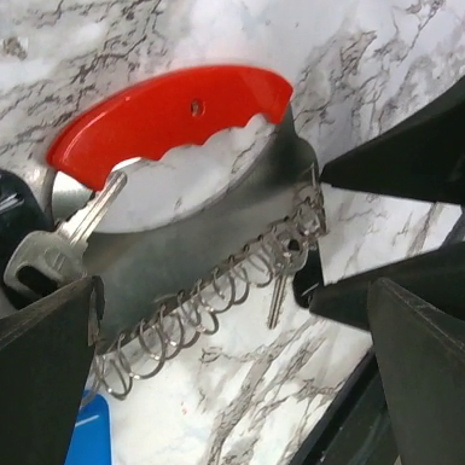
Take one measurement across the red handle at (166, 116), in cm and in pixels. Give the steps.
Real size: about 2.5 cm
Opposite edges: (153, 79), (177, 145)
Size in the image = sqrt((177 - 153)^2 + (145 - 79)^2) = 70 px
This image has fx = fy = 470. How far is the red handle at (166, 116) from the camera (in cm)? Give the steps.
Distance = focal length * real size / size in the image = 470 * 2.5 / 70 = 16.8 cm
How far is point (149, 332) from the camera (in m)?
0.194
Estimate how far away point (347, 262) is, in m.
0.304
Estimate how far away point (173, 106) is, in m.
0.174
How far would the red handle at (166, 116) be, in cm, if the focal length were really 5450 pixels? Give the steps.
Distance = focal length * real size / size in the image = 5450 * 2.5 / 70 = 194.6 cm
